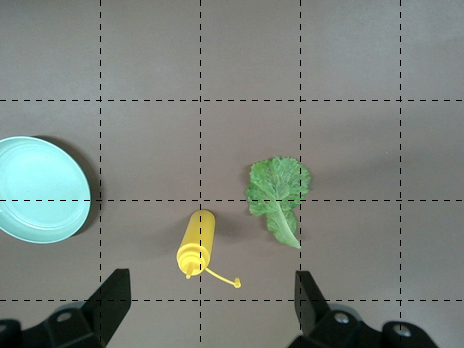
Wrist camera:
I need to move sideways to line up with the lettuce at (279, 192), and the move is 95 mm right.
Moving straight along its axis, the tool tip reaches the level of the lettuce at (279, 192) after 332 mm.
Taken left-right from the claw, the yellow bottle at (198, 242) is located 38 mm left.
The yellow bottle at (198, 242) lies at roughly 404 mm from the camera.
